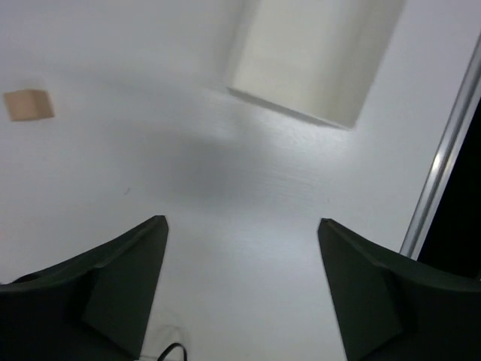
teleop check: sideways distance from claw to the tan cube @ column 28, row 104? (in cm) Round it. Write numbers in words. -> Twenty-three centimetres to the left.
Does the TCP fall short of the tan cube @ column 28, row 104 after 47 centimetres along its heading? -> No.
